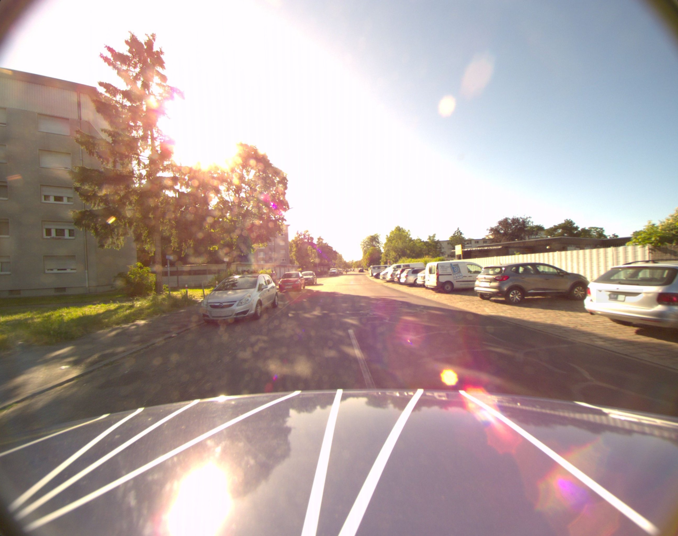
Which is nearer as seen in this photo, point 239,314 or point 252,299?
point 239,314

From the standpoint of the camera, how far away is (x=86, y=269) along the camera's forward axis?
18822 mm

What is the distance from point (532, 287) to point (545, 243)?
18059mm

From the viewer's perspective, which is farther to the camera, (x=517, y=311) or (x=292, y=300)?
(x=292, y=300)

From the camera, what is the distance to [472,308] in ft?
30.2

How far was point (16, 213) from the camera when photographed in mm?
17236

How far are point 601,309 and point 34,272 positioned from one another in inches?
1217

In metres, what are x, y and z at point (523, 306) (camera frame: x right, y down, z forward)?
(7.00, 1.37, 9.09)

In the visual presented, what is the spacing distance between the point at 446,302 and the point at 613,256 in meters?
7.47

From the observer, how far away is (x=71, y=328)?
6.00 meters

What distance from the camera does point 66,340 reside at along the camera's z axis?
225 inches

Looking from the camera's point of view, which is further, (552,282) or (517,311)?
(552,282)

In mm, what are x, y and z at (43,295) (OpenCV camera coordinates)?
(-22245, 1858, 17833)

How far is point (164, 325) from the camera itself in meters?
7.83

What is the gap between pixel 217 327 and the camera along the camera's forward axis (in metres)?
7.39

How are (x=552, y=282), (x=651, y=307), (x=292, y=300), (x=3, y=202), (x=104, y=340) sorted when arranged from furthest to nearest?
1. (x=3, y=202)
2. (x=292, y=300)
3. (x=552, y=282)
4. (x=104, y=340)
5. (x=651, y=307)

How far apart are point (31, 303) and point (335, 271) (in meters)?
46.8

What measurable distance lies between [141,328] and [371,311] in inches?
297

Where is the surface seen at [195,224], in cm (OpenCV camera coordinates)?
(-925, -293, 1519)

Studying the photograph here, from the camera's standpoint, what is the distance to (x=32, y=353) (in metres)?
5.20

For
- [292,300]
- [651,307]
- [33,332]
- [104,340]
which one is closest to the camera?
[651,307]

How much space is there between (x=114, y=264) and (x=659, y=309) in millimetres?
32402

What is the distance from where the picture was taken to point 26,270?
57.1 ft
